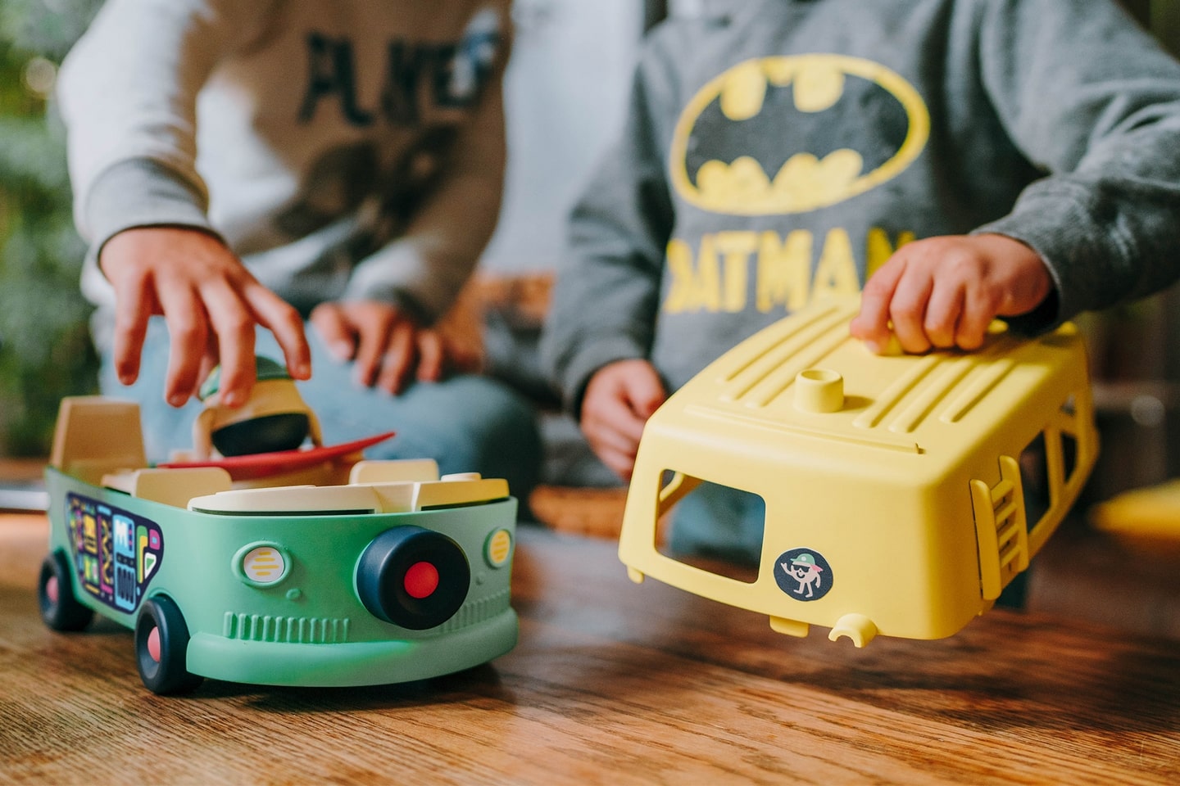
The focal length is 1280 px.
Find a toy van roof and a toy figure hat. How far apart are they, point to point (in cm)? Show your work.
Toy van roof: pixel (866, 393), depth: about 49.0 cm
Toy figure hat: pixel (259, 370), depth: about 52.8 cm
Offset in the image plane: about 24.3 cm
Depth offset = 52.8 - 49.0 = 3.8 cm
Distance = sqrt(offset in the image plane^2 + depth offset^2) = sqrt(24.3^2 + 3.8^2) = 24.6 cm
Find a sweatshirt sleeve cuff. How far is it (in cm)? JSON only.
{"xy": [1059, 256], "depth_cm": 53.0}
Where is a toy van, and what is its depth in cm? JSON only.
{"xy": [273, 560], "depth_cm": 45.3}
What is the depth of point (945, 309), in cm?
49.9
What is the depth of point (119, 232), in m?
0.565
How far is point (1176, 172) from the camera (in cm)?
56.9
